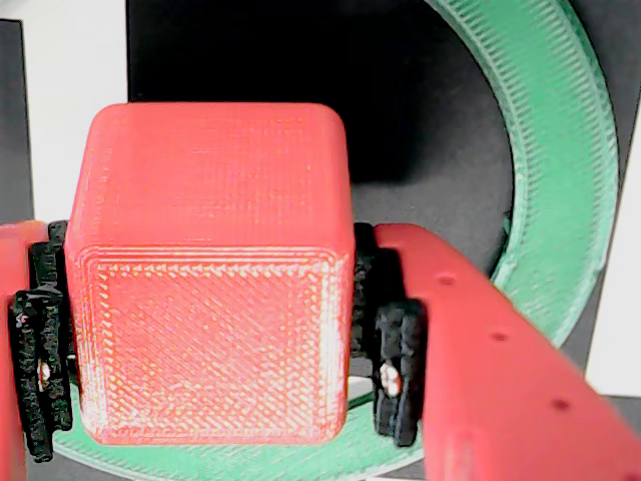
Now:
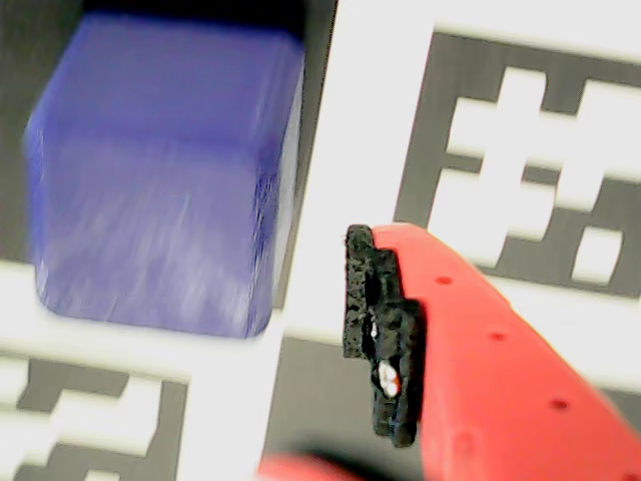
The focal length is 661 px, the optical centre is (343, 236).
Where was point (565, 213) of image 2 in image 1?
out of view
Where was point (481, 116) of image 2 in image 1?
out of view
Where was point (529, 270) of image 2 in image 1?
out of view
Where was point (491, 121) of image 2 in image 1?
out of view
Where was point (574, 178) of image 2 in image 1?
out of view
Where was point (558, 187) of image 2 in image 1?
out of view
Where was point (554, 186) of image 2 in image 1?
out of view
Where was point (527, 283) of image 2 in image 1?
out of view
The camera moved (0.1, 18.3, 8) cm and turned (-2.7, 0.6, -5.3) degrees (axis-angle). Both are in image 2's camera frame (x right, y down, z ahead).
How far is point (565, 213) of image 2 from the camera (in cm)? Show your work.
In image 1: out of view, so can't triangulate
Depth by eye ~ 7.1 cm
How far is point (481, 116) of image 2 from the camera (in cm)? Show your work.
In image 1: out of view, so can't triangulate
Depth by eye ~ 6.7 cm
